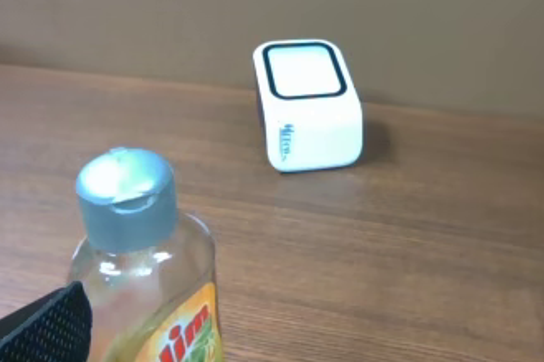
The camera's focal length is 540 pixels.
Query: In which lateral direction, left or right, does the bottle at pixel column 143, row 263 sit relative to the gripper?
Result: left
Query: Looking down the gripper's axis, how far ahead of the tips is the bottle at pixel column 143, row 263 in mm? Leave out the unit.
Result: 76
